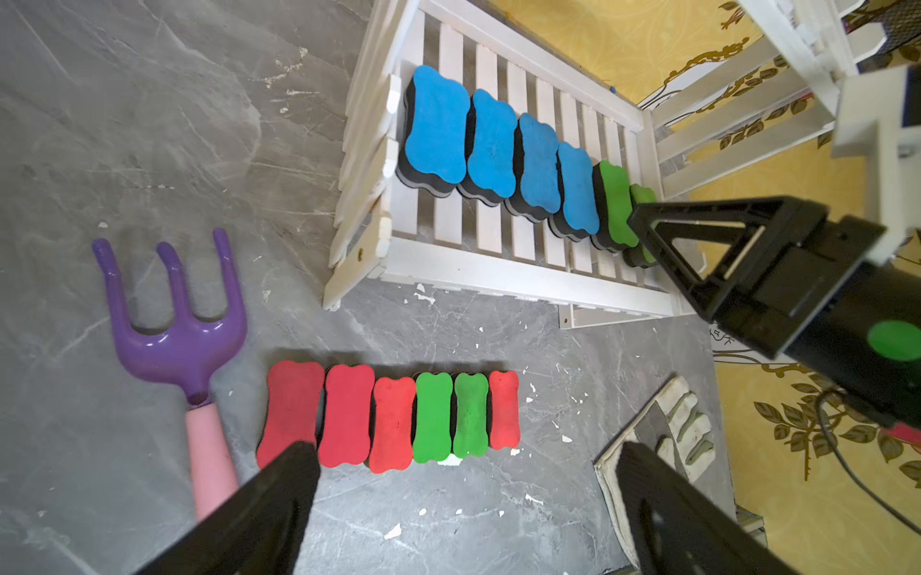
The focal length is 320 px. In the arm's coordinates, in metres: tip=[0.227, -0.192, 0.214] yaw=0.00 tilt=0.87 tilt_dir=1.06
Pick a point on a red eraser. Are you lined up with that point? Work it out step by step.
Red eraser: pixel (295, 380)
Going straight down, the gripper lands at: (341, 404)
Offset right in the picture ≈ -0.034 m
Offset up in the picture ≈ 0.018 m
Picture right, in the arm's axes = (cos(yaw), sin(yaw)) = (cos(0.00), sin(0.00)) = (1.000, 0.000)
Picture up, in the arm's axes = (-sin(yaw), cos(yaw)) = (0.000, 1.000)
Move = offset right × picture right + offset up × picture up = -0.034 × (1.000, 0.000) + 0.018 × (0.000, 1.000) = (-0.034, 0.018) m
Target = tip + move = (0.227, -0.192) + (-0.034, 0.018) = (0.193, -0.174) m
Distance to move = √((-0.034)² + 0.018²) = 0.038 m
Lined up (within 0.02 m)? 0.038 ≥ 0.02, so no
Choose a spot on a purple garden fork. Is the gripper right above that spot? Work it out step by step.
Purple garden fork: pixel (177, 356)
Going straight down, the gripper lands at: (341, 404)
Offset right in the picture ≈ -0.108 m
Offset up in the picture ≈ 0.034 m
Picture right, in the arm's axes = (cos(yaw), sin(yaw)) = (cos(0.00), sin(0.00)) = (1.000, 0.000)
Picture up, in the arm's axes = (-sin(yaw), cos(yaw)) = (0.000, 1.000)
Move = offset right × picture right + offset up × picture up = -0.108 × (1.000, 0.000) + 0.034 × (0.000, 1.000) = (-0.108, 0.034) m
Target = tip + move = (0.227, -0.192) + (-0.108, 0.034) = (0.119, -0.158) m
Distance to move = √((-0.108)² + 0.034²) = 0.113 m
Lined up (within 0.02 m)? 0.113 ≥ 0.02, so no
